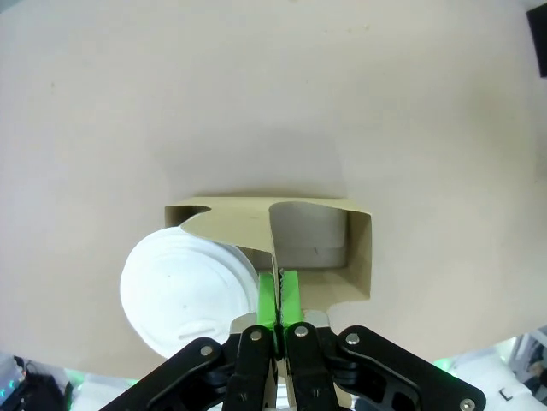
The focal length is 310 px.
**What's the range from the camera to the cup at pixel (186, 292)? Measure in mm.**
The estimated depth of the cup at pixel (186, 292) from the camera is 187 millimeters.

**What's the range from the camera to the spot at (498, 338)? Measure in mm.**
The estimated depth of the spot at (498, 338) from the camera is 381 millimeters.

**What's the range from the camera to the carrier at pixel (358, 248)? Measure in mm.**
The estimated depth of the carrier at pixel (358, 248) from the camera is 324 millimeters.

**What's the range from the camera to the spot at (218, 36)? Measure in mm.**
The estimated depth of the spot at (218, 36) from the camera is 307 millimeters.

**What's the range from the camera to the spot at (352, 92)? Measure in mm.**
The estimated depth of the spot at (352, 92) from the camera is 319 millimeters.

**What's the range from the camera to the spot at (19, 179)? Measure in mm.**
The estimated depth of the spot at (19, 179) from the camera is 332 millimeters.

